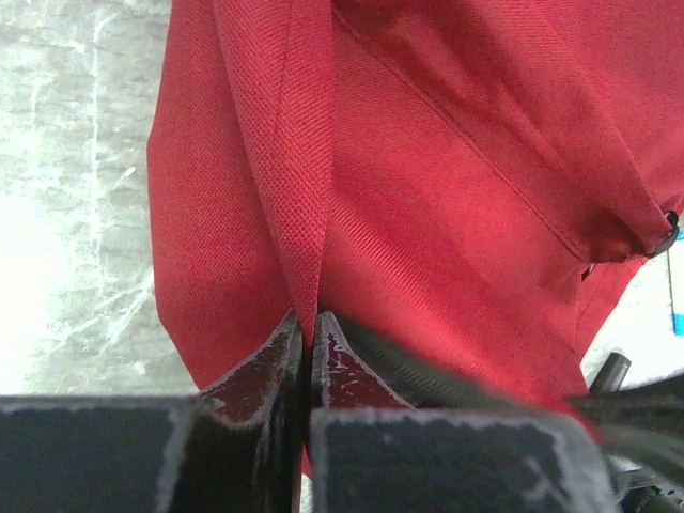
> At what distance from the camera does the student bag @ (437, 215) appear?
25.1 centimeters
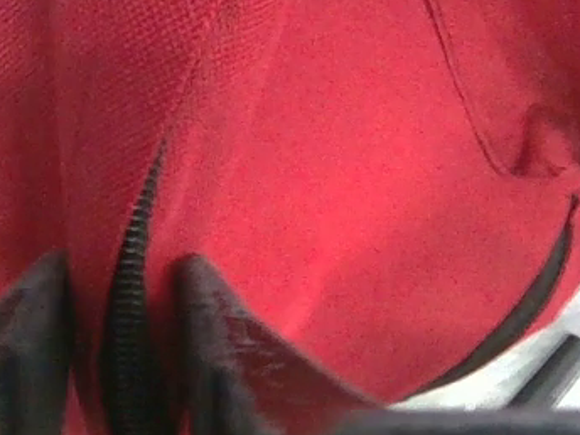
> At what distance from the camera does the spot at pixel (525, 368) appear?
46.7 centimeters
